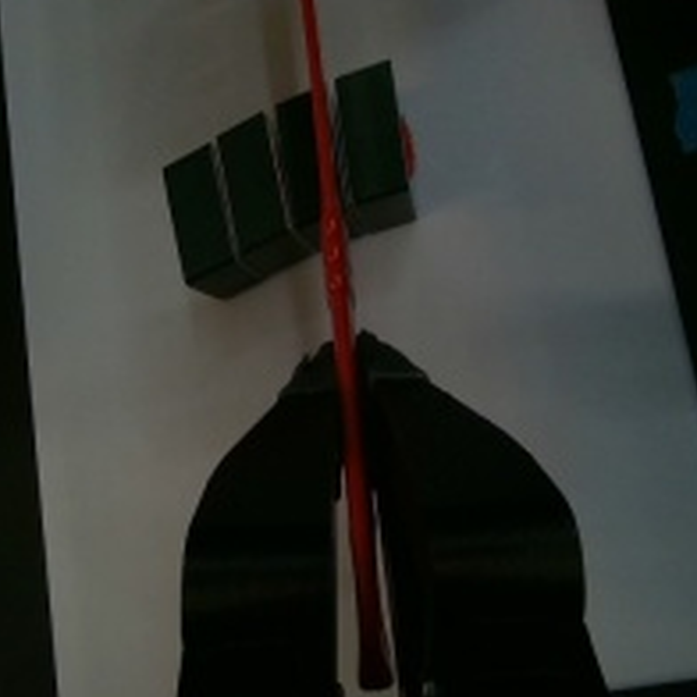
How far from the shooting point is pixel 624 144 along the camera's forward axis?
221 mm

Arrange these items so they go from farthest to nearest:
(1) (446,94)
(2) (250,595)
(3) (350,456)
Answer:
(1) (446,94)
(3) (350,456)
(2) (250,595)

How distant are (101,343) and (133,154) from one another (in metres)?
0.071

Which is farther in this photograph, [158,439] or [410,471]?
[158,439]

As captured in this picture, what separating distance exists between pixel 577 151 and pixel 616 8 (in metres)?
0.047

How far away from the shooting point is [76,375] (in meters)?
0.266

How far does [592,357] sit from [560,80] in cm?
8.6

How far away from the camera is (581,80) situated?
0.226m

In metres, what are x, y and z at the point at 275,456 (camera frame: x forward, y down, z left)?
(0.087, 0.013, 0.011)

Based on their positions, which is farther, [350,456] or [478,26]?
[478,26]

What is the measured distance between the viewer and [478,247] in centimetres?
23.1

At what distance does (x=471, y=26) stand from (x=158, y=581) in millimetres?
230

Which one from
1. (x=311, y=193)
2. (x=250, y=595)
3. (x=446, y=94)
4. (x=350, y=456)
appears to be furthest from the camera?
(x=446, y=94)

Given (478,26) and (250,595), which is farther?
(478,26)

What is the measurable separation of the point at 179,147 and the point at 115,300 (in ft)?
0.209

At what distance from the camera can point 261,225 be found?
208 mm

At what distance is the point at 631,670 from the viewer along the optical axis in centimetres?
21.1

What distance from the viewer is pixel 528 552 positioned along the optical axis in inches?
2.92

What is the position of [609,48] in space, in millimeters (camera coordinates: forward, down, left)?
(224, -91, -106)

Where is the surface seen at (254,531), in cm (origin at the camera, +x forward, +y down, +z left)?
(7.3, 1.8, 1.2)

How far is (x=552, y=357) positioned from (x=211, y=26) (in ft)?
0.635

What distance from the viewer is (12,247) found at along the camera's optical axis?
279 mm

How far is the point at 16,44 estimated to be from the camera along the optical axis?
0.286 meters
